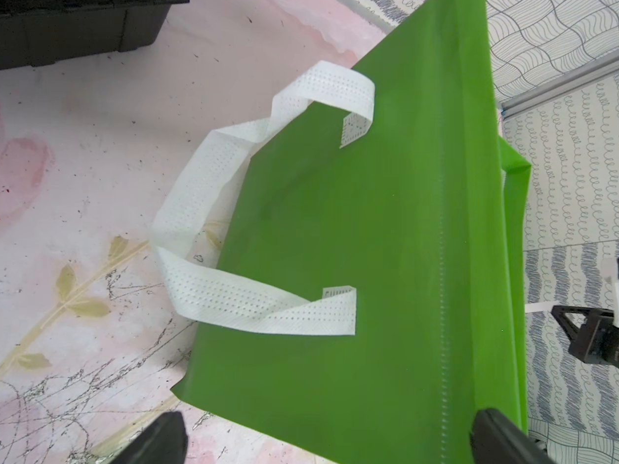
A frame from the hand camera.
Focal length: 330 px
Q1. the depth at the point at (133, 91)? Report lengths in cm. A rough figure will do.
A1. 34 centimeters

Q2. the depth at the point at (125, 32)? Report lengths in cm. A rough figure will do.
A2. 30 centimeters

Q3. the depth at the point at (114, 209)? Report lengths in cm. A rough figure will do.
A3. 31 centimeters

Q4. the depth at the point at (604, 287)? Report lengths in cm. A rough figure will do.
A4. 63 centimeters

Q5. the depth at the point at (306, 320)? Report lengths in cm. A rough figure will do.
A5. 16 centimeters

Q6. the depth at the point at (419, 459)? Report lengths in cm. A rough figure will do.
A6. 12 centimeters

